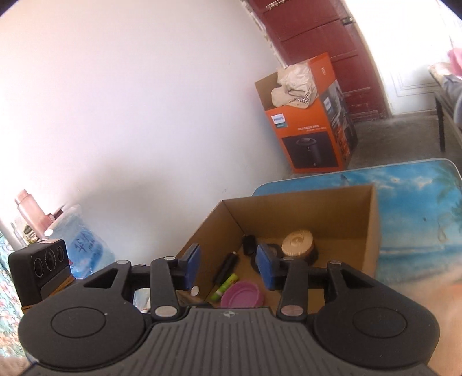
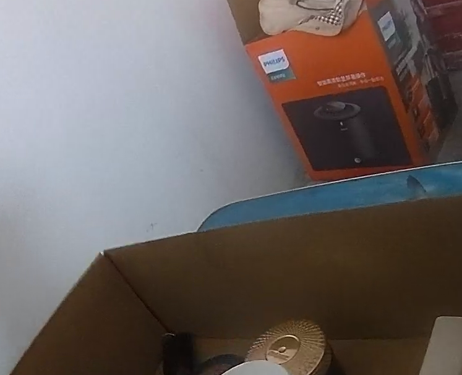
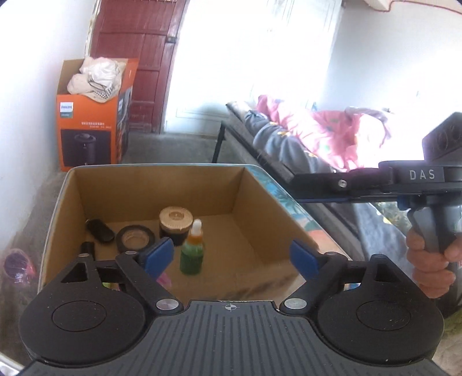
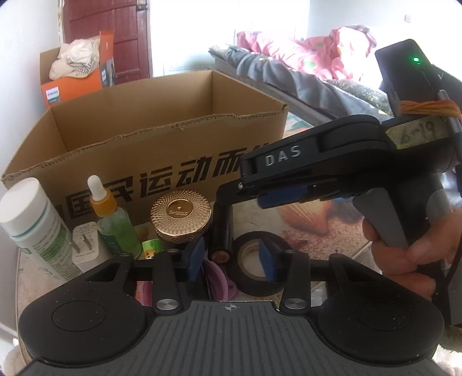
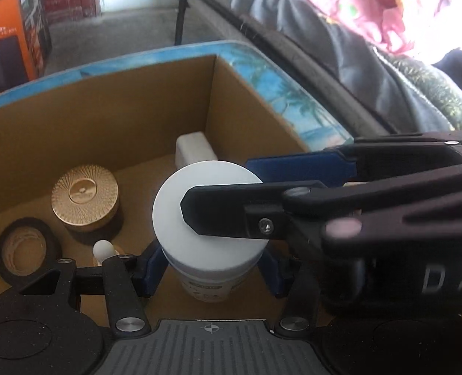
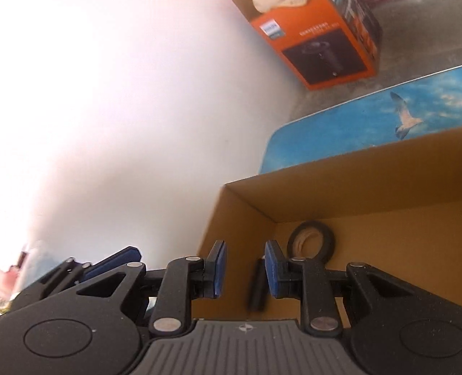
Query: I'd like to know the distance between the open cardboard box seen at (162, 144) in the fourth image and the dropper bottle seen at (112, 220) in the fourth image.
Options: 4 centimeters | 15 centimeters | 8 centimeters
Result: 8 centimeters
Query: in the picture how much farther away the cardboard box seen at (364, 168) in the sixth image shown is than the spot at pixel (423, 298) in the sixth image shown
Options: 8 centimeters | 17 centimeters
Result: 17 centimeters
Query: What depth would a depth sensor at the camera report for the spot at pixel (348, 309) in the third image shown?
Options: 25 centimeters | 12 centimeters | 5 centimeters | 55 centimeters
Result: 5 centimeters
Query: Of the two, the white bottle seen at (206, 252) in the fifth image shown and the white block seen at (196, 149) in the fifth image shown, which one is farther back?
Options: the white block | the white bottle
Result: the white block
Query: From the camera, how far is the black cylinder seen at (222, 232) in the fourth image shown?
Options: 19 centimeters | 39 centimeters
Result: 19 centimeters
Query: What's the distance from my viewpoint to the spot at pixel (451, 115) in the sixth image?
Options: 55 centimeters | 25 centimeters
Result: 25 centimeters
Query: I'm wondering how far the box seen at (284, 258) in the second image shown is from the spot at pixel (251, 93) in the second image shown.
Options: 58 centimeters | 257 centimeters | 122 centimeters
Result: 122 centimeters
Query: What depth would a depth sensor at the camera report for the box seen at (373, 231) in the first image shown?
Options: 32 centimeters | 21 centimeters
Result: 21 centimeters
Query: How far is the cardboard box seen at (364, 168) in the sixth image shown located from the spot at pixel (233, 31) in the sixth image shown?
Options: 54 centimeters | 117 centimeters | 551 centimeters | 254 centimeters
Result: 117 centimeters
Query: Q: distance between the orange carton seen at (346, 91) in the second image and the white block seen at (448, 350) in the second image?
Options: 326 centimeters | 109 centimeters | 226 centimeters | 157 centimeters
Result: 109 centimeters
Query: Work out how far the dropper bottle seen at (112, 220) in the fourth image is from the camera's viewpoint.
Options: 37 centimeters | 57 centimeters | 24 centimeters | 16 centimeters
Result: 16 centimeters
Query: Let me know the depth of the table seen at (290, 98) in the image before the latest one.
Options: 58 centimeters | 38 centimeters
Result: 38 centimeters
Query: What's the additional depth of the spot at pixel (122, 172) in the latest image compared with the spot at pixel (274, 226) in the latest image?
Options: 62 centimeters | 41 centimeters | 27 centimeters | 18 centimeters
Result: 41 centimeters
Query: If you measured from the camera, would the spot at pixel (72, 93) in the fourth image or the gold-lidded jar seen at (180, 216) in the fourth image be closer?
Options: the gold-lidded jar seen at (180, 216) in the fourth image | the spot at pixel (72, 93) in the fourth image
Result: the gold-lidded jar seen at (180, 216) in the fourth image
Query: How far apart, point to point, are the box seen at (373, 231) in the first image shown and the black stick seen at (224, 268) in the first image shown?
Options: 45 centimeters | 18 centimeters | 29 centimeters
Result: 29 centimeters
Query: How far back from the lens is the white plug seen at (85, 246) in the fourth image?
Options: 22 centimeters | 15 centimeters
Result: 15 centimeters
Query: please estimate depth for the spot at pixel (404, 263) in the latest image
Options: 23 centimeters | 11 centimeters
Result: 23 centimeters
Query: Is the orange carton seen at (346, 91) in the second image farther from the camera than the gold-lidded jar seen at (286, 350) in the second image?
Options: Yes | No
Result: Yes
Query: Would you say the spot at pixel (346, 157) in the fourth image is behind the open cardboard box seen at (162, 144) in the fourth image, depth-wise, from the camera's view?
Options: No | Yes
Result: No
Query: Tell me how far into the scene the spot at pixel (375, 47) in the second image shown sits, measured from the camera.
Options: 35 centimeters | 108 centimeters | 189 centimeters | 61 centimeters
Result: 108 centimeters
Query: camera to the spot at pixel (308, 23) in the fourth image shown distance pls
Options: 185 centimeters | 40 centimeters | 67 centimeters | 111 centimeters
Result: 185 centimeters
